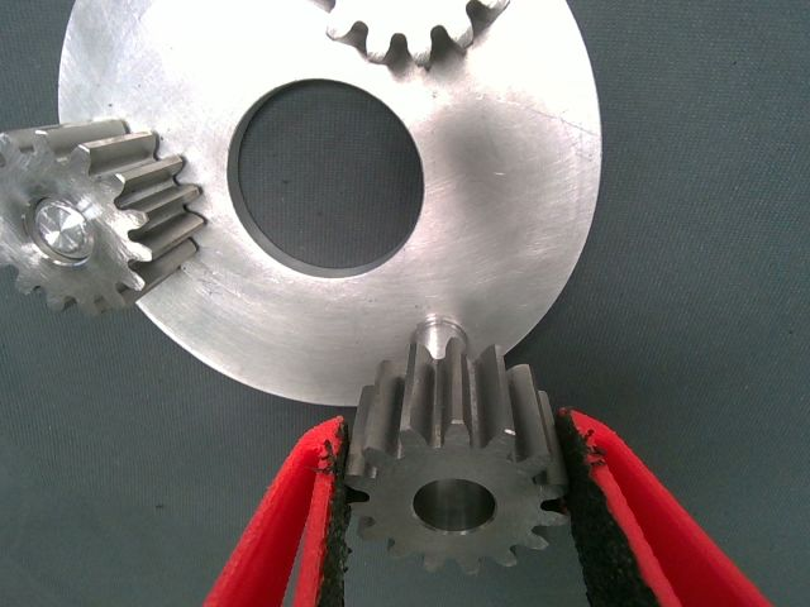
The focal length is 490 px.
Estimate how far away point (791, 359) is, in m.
0.135
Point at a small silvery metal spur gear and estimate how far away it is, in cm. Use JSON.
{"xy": [452, 471], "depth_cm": 8.3}
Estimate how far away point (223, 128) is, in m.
0.114
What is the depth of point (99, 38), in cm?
10.8
